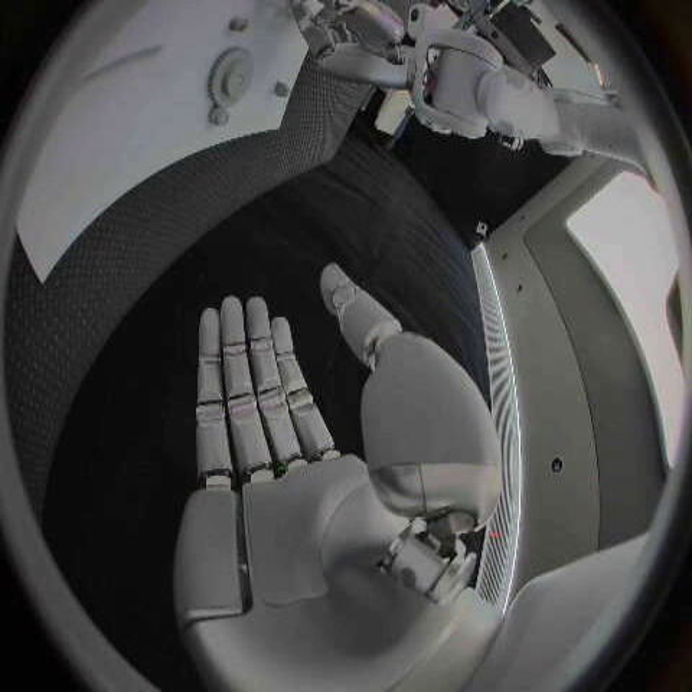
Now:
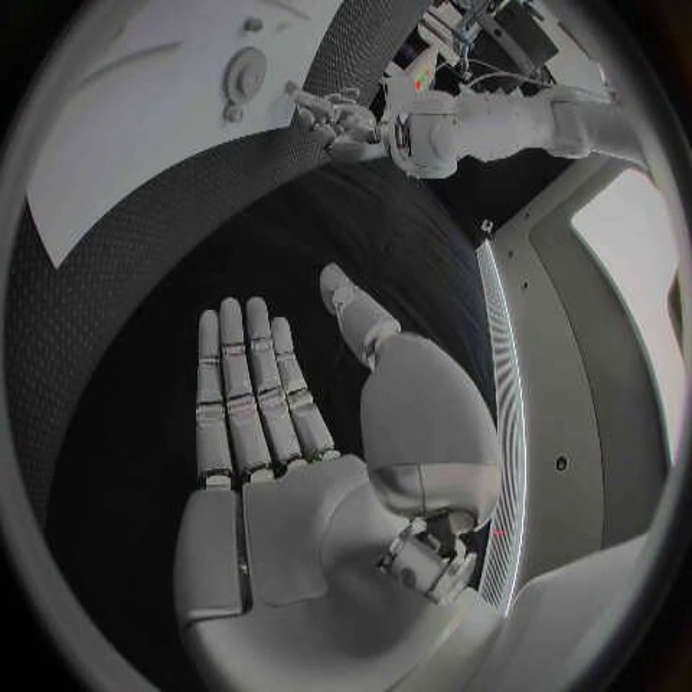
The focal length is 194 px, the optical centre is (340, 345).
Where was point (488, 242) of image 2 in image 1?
[482, 245]
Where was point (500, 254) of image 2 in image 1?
[495, 256]
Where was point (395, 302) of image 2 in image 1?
[389, 304]
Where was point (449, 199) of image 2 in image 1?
[443, 201]
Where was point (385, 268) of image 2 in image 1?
[379, 271]
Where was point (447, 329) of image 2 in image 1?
[441, 331]
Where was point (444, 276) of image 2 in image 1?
[439, 278]
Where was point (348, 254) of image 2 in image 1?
[344, 255]
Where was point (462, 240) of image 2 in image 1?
[456, 242]
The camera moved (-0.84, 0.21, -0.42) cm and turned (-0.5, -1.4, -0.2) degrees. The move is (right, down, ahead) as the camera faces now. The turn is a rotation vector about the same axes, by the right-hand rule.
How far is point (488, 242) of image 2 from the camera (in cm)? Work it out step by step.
Match in image 1: (482, 245)
Lens distortion: too large to triangulate
Estimated depth ≈ 210.3 cm
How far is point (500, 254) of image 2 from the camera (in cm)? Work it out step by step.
Match in image 1: (495, 256)
Lens distortion: too large to triangulate
Estimated depth ≈ 183.5 cm
